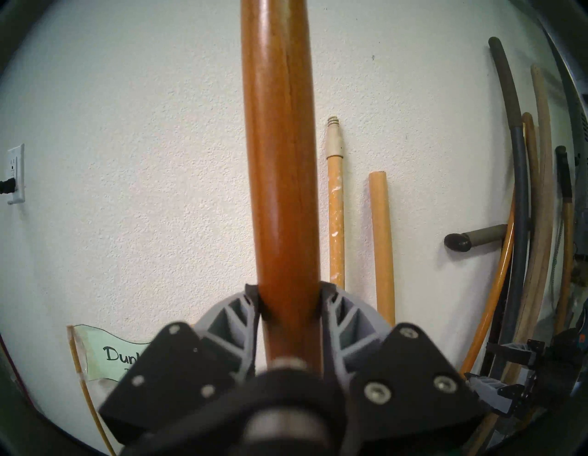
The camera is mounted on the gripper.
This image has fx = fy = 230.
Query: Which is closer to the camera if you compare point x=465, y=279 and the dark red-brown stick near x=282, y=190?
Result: the dark red-brown stick near x=282, y=190
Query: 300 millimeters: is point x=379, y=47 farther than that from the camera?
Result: yes
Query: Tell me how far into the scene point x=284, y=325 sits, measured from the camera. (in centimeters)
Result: 11.3 centimeters
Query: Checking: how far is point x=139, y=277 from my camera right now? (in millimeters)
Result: 366 millimeters
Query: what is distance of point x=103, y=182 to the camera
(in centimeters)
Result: 33.0 centimeters
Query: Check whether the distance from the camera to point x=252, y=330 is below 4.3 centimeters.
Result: no
